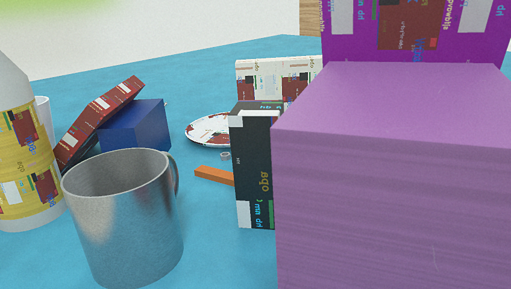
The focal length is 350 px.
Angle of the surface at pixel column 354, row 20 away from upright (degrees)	20°
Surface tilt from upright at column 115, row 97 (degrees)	43°
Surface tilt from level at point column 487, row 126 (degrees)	0°
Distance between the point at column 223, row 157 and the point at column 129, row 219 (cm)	22 cm
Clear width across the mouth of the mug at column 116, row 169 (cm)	8 cm
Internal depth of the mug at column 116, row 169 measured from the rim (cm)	8 cm
